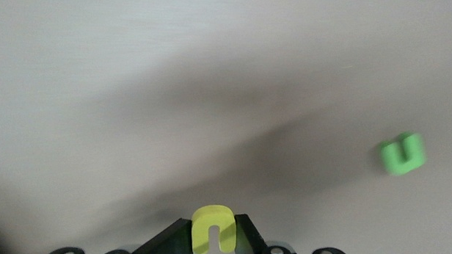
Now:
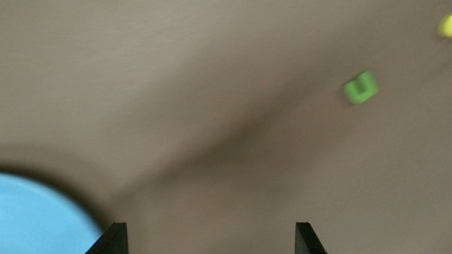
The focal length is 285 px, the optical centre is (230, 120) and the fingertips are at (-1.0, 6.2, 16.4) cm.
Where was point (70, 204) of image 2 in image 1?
out of view
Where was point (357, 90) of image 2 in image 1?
[398, 156]
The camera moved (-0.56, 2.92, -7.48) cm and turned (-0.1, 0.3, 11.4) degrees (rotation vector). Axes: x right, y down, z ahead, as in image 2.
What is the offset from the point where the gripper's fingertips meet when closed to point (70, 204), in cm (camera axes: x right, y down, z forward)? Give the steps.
In image 1: out of view, so can't triangulate
Depth by eye ≈ 24.4 cm
Right of the camera = (x - centre x) × depth / focal length = (70 - 230) × 24.4 / 285 = -13.7 cm
Down from the camera = (y - centre y) × depth / focal length = (204 - 120) × 24.4 / 285 = 7.2 cm
From the fingertips = (right, down, depth) - fingertips = (-13.7, 7.2, 24.4) - (-1.0, 6.2, 16.4) = (-12.7, 1.0, 8.0) cm
Would the fingertips close on that exact spot? no
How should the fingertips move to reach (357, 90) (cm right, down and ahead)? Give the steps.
In image 1: (398, 156)
Lens distortion: small
Corrected for the turn = (398, 156) rotated by (0.1, -0.3, -11.4) degrees = (400, 122)
Parallax in x = 400 - 357 = 43 px
Pixels from centre = 400 - 230 = 170 px
Depth = (focal length × move right - pixels from centre × move ahead) / parallax = (285 × (-0.56) - 170 × (-7.48)) / 43 = (-159.6 - (-1271.6)) / 43 = 1112 / 43 = 25.9 cm
Right of the camera = (x - centre x) × depth / focal length = (357 - 230) × 25.9 / 285 = 11.5 cm
Down from the camera = (y - centre y) × depth / focal length = (90 - 120) × 25.9 / 285 = -2.7 cm
From the fingertips = (right, down, depth) - fingertips = (11.5, -2.7, 25.9) - (-1.0, 6.2, 16.4) = (12.5, -8.9, 9.5) cm
Would the fingertips close on that exact spot? no
